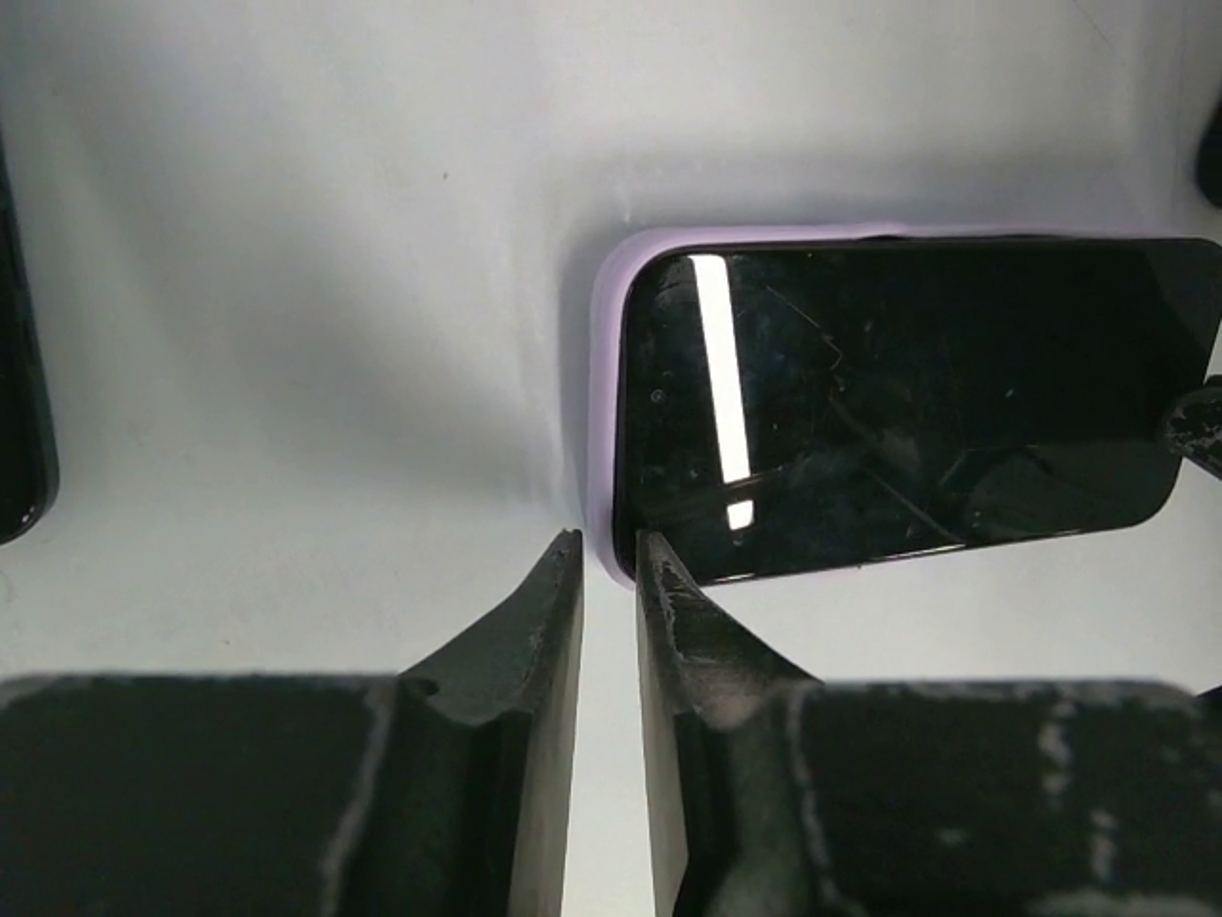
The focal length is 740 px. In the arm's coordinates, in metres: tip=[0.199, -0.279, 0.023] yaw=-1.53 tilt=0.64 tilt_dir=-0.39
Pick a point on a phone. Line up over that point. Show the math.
Phone: at (816, 400)
Spot straight below the gripper: (599, 538)
Error right in the image ≈ 0.046 m
Error up in the image ≈ 0.027 m
Image right, in the arm's axes = (cos(yaw), sin(yaw)) = (cos(-1.53), sin(-1.53)) = (0.041, -0.999)
Image up, in the arm's axes = (-sin(yaw), cos(yaw)) = (0.999, 0.041)
Move = error right × image right + error up × image up = 0.046 × (0.041, -0.999) + 0.027 × (0.999, 0.041) = (0.029, -0.045) m
Goal = tip + move = (0.199, -0.279) + (0.029, -0.045) = (0.228, -0.324) m
Length of the move = √(0.029² + (-0.045)²) = 0.054 m
Lined up before moving (within 0.02 m)? 0.054 ≥ 0.02, so no
